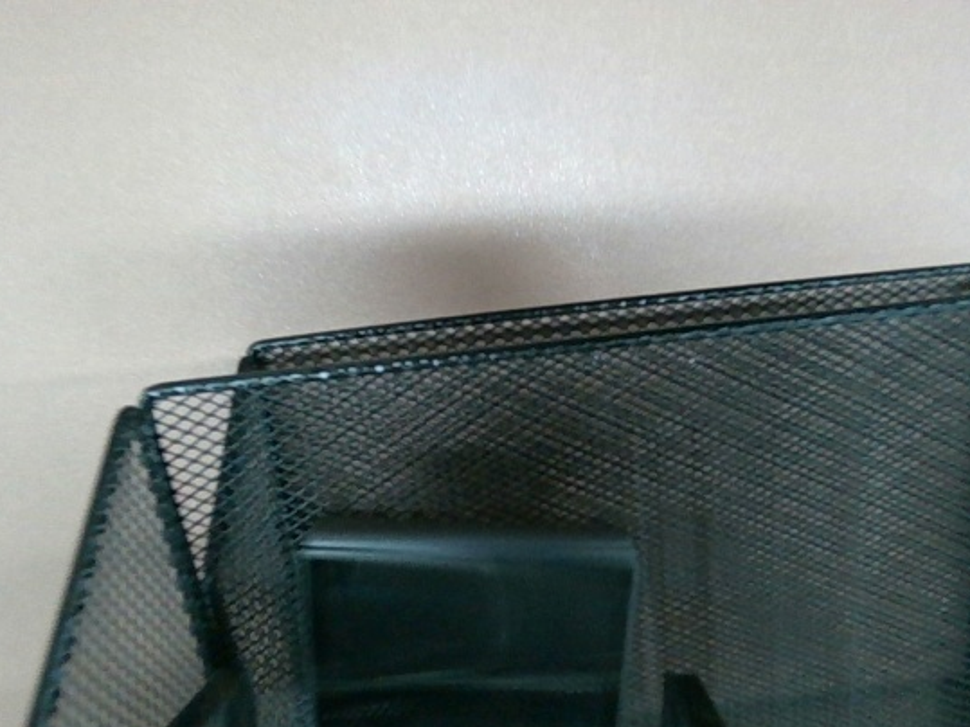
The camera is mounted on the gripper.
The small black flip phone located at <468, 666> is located 5 mm from the end effector's fingertips.
